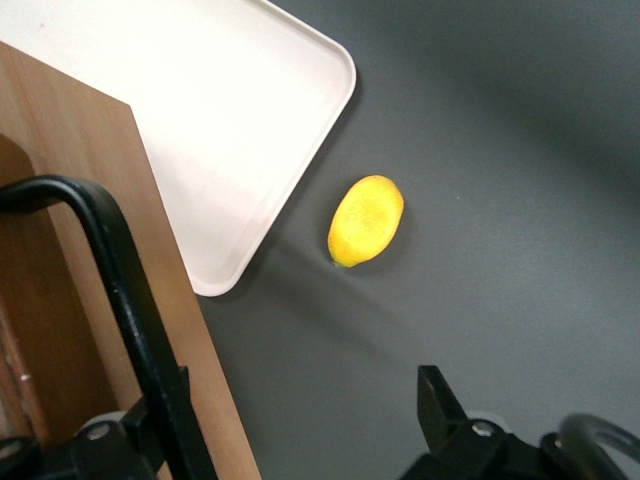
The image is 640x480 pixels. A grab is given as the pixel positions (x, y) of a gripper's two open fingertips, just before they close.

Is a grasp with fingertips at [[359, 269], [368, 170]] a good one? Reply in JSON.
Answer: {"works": true}

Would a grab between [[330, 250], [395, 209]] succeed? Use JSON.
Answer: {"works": false, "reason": "finger_hits_object"}

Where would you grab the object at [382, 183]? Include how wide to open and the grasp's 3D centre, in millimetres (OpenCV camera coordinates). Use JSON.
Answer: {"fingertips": [[326, 207], [403, 237]], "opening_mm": 75, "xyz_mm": [36, -16, 352]}

